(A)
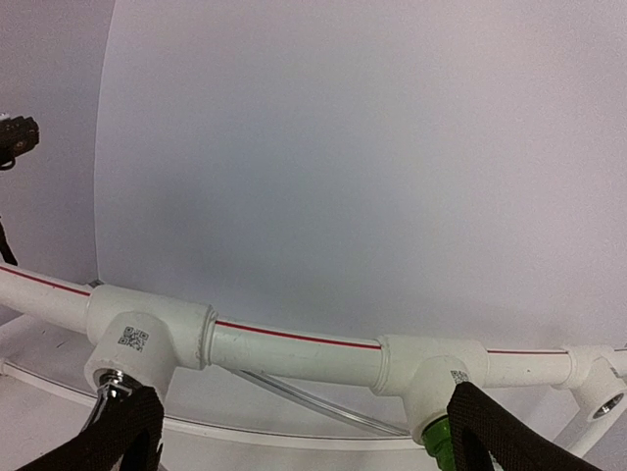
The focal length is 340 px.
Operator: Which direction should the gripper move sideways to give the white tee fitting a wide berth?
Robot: Right.
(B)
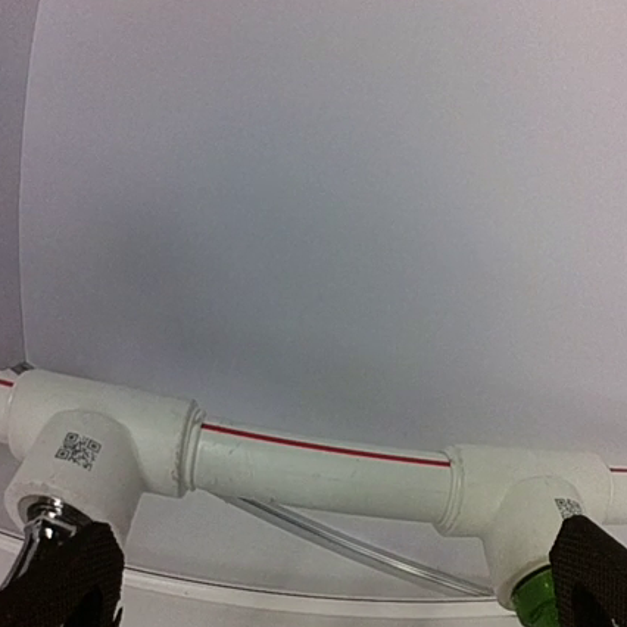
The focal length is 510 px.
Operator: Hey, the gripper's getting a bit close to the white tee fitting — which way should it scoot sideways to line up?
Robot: Left.
